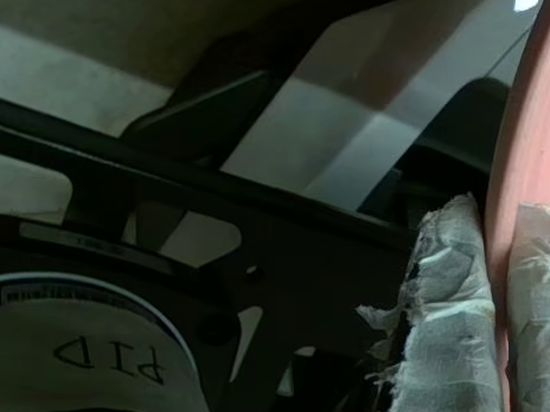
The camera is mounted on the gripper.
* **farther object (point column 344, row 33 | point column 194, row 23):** point column 194, row 23
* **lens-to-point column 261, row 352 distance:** 26 cm
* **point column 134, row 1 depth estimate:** 64 cm
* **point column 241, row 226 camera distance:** 24 cm
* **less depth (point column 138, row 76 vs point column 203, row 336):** point column 203, row 336
